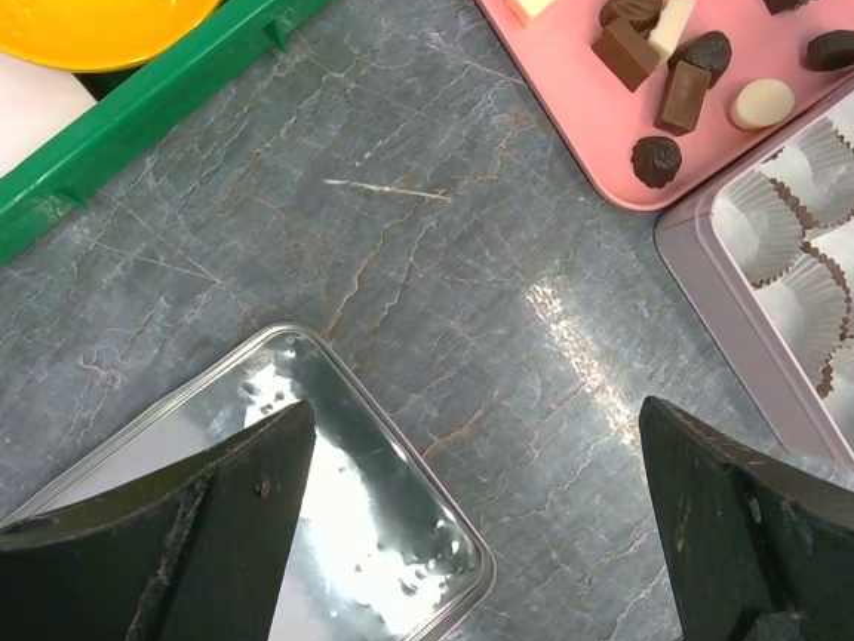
If an object sitting exactly at the photo's centre swapped places with the shallow pink plastic tray at pixel (x=601, y=119), which way would the shallow pink plastic tray at pixel (x=601, y=119) move, right or left?
left
Which vertical line of a 3x3 composition grid lies farther from the shallow pink plastic tray at pixel (x=601, y=119): left or right?
left
